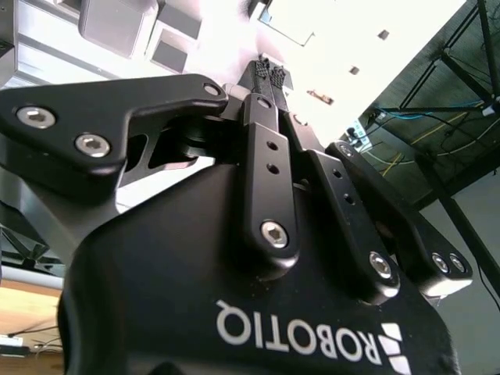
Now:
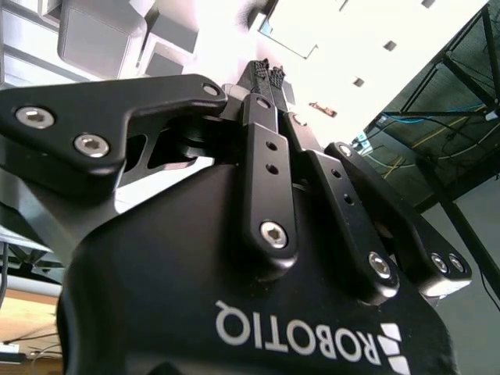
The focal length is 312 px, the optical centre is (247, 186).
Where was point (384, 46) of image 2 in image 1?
[378, 35]
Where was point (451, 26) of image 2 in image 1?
[441, 15]
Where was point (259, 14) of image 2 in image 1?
[259, 3]
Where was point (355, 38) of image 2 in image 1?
[350, 27]
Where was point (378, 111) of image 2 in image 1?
[372, 99]
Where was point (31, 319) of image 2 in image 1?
[35, 311]
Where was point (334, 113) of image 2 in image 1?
[331, 101]
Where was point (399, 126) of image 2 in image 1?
[398, 122]
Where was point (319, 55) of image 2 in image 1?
[316, 43]
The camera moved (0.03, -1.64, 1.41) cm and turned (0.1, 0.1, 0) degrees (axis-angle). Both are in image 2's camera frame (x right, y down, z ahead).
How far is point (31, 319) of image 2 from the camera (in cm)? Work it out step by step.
Same point in image 1: (35, 311)
Lens distortion: small
With the camera's turn undone = (35, 311) rotated by (-0.1, -0.1, 0) degrees = (34, 312)
Shift in y = 312 − 319 = -7 px, too small to triangulate
Depth ≈ 94.5 cm
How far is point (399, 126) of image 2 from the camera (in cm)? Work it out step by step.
Same point in image 1: (398, 122)
Lens distortion: small
With the camera's turn undone = (398, 122) rotated by (-0.1, -0.1, 0) degrees = (397, 123)
Shift in y = 123 − 126 = -3 px, too small to triangulate
Depth ≈ 136.7 cm
